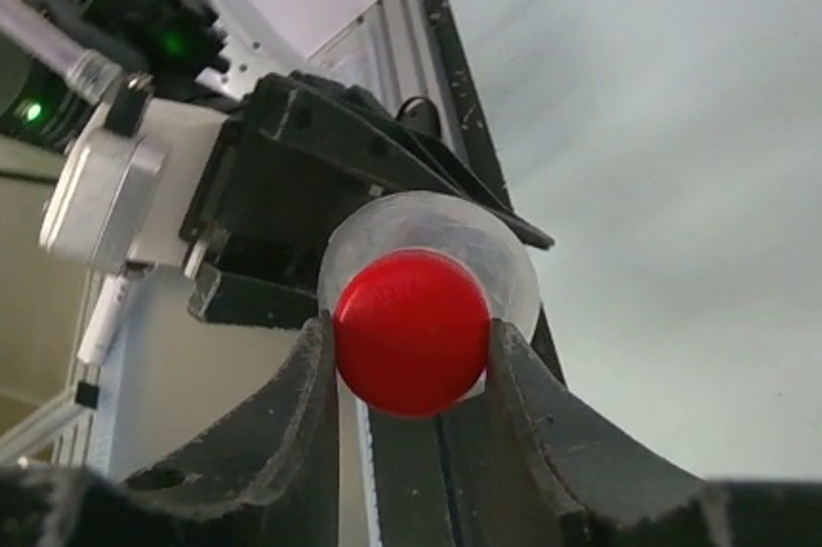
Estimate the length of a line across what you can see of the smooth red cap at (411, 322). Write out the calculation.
True span ≈ 3.1 cm
Edges: (411, 250), (411, 416)
Span in pixels = 416 - 250 = 166 px
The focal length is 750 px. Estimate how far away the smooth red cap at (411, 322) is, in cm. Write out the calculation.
Depth = focal length × true span / span in pixels = 750 × 3.1 / 166 = 14.0 cm
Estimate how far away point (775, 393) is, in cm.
37.5
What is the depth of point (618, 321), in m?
0.45
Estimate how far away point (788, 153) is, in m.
0.43
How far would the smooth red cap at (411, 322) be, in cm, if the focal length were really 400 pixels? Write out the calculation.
Depth = focal length × true span / span in pixels = 400 × 3.1 / 166 = 7.5 cm
